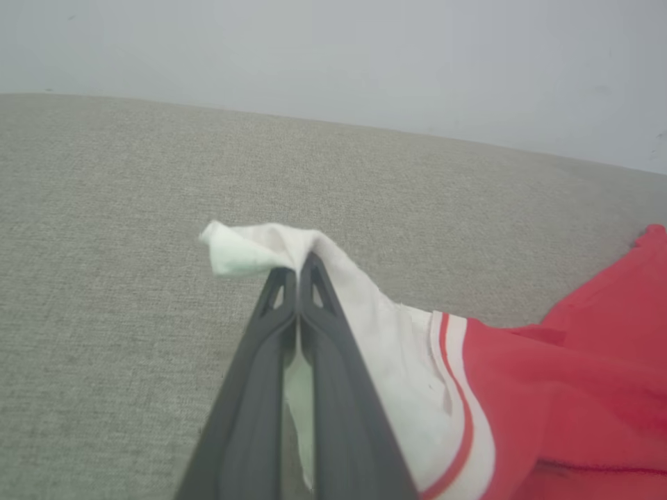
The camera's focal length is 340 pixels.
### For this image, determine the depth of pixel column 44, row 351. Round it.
Its depth is about 15 centimeters.

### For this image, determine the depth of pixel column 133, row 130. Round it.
Its depth is about 31 centimeters.

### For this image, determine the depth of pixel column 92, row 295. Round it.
Its depth is about 17 centimeters.

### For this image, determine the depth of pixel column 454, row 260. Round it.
Its depth is about 25 centimeters.

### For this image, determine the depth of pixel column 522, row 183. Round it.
Its depth is about 36 centimeters.

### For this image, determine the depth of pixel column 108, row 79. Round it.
Its depth is about 49 centimeters.

